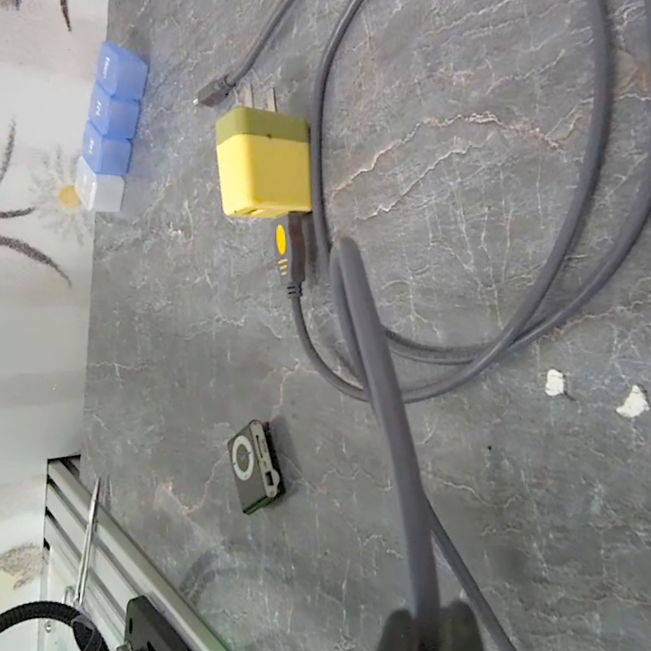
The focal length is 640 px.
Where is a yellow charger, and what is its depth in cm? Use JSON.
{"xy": [267, 190], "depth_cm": 30.8}
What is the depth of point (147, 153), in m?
0.470
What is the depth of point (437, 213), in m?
0.266
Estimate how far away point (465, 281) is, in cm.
25.5
